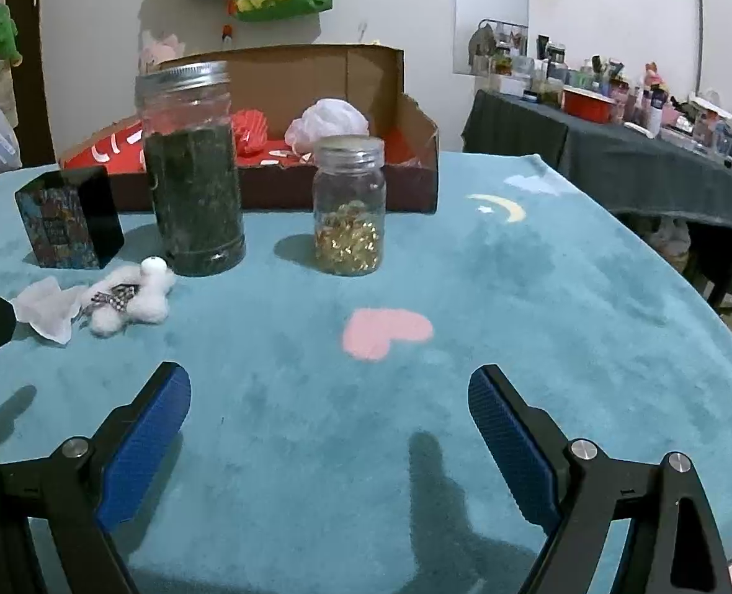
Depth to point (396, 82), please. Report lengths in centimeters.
Depth: 46.1 cm.
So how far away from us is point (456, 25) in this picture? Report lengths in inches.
The camera is 42.1 in from point (456, 25).
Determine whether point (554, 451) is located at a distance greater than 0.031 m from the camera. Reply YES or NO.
YES
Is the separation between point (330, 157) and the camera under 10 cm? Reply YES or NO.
NO
